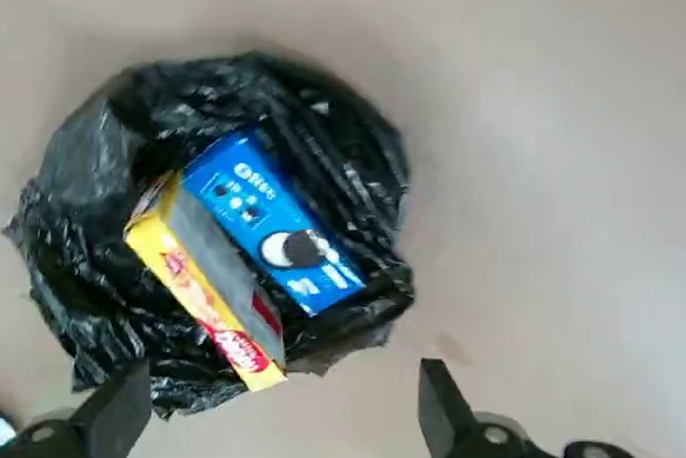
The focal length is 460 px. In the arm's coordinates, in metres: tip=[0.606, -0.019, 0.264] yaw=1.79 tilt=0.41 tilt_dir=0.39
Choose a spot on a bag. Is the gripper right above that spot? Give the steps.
Bag: pixel (110, 283)
Going straight down, the gripper lands at: (283, 134)
Error right in the image ≈ -0.181 m
Error up in the image ≈ -0.166 m
Image right, in the arm's axes = (cos(yaw), sin(yaw)) = (cos(1.79), sin(1.79)) = (-0.217, 0.976)
Image up, in the arm's axes = (-sin(yaw), cos(yaw)) = (-0.976, -0.217)
Move = error right × image right + error up × image up = -0.181 × (-0.217, 0.976) + (-0.166) × (-0.976, -0.217) = (0.201, -0.141) m
Target = tip + move = (0.606, -0.019) + (0.201, -0.141) = (0.807, -0.160) m
Distance to move = √(0.201² + (-0.141)²) = 0.246 m
Lined up (within 0.02 m)? 0.246 ≥ 0.02, so no
